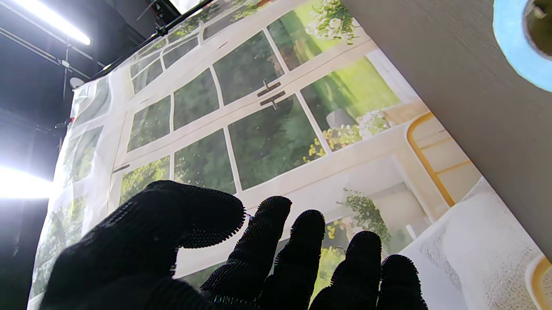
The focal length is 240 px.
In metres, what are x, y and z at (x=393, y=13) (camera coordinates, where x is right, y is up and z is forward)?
(0.227, 0.275, 0.426)

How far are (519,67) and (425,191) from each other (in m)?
0.293

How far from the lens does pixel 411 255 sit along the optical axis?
14.85 inches

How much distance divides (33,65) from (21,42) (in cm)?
23.1

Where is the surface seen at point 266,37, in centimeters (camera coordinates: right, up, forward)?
(-0.9, 40.2, 74.2)

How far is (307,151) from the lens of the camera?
511mm

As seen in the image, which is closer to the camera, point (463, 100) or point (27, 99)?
point (463, 100)

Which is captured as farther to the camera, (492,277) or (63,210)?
(63,210)

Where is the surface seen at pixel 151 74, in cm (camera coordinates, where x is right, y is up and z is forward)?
(-45.4, 34.7, 90.1)

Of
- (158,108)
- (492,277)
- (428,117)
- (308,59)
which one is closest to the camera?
(492,277)

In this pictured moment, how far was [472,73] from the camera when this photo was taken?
11.93 inches

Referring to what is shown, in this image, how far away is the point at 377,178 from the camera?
440mm

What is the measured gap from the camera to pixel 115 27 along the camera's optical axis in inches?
125.75

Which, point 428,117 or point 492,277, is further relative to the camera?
point 428,117

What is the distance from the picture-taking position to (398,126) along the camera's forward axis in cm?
47.1

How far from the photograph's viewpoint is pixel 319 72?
604mm

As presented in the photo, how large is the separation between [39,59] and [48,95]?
40.1 centimetres

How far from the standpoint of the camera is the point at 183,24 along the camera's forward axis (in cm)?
97.7

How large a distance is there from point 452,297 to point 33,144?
3.464 m

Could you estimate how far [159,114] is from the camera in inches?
30.47

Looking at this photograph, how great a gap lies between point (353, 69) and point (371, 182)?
294 millimetres

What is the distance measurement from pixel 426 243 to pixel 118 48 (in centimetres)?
417.5

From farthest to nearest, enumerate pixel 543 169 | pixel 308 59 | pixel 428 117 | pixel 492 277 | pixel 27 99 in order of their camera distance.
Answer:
pixel 27 99
pixel 308 59
pixel 428 117
pixel 492 277
pixel 543 169
